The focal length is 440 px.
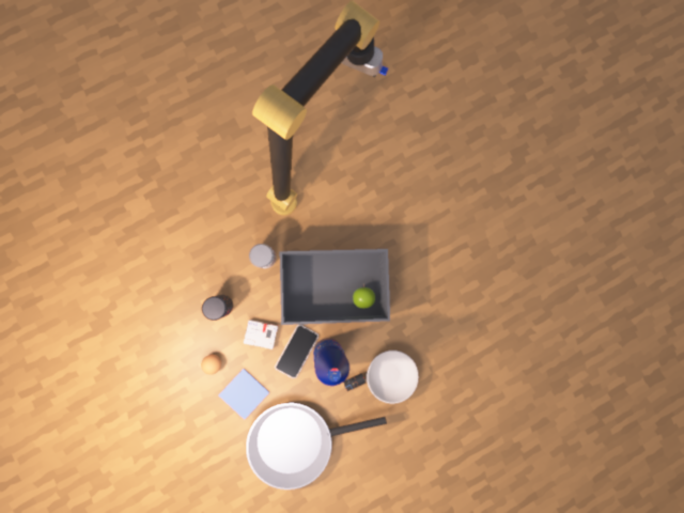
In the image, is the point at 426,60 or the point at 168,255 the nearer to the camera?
the point at 168,255

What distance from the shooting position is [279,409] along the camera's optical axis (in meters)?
1.292

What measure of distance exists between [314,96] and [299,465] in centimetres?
110.9

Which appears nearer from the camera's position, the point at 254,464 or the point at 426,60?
the point at 254,464

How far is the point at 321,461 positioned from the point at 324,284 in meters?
0.511

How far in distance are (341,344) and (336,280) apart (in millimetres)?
193

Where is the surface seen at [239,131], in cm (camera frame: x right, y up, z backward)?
(-30.9, 37.7, -133.7)

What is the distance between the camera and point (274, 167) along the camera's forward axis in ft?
3.019

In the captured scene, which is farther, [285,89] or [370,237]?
[370,237]

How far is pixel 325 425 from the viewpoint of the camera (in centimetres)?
127.0

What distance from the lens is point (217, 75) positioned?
1340 mm

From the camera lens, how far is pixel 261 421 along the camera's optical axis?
1278mm

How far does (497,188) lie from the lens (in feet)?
4.569

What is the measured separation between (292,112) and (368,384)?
86.4cm

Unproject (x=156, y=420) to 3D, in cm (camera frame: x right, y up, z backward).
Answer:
(-53.6, -47.4, -127.7)

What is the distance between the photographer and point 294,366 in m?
1.308

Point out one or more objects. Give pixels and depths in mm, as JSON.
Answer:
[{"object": "bowl", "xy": [392, 376], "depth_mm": 1333}, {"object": "can", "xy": [262, 255], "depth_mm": 1204}, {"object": "tile", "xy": [244, 393], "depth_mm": 1293}]

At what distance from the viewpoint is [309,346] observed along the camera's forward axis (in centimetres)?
131.4
